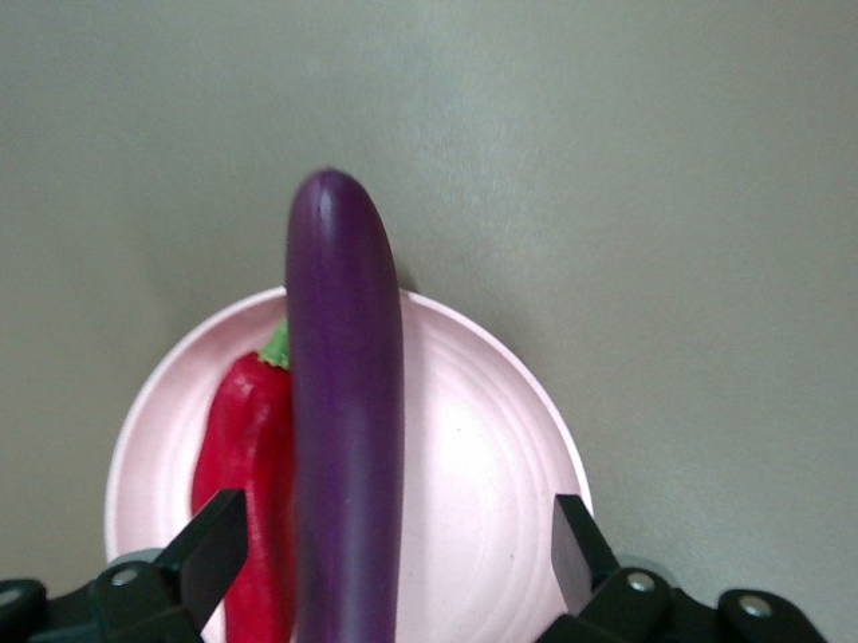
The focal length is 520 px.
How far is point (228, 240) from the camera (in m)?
0.24
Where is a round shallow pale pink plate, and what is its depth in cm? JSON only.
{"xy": [489, 448], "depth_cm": 21.2}
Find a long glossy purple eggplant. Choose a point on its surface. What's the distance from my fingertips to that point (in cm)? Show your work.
Where the fingertips would meet: pixel (400, 523), depth ≈ 16.4 cm
Long glossy purple eggplant: pixel (341, 275), depth ≈ 15.5 cm
Forward = object depth - fingertip depth = 15.5 - 16.4 = -0.9 cm
Right of the fingertips ≈ -1.7 cm
Down from the fingertips ≈ -7.8 cm
Straight-line distance = sqrt(forward^2 + right^2 + down^2) = sqrt((-0.9)^2 + (-1.7)^2 + (-7.8)^2) = 8.0 cm
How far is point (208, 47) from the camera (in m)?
0.24
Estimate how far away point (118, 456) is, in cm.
21.0
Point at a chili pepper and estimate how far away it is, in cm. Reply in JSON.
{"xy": [248, 449], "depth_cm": 18.4}
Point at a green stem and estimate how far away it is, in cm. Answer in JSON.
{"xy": [275, 354], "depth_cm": 19.4}
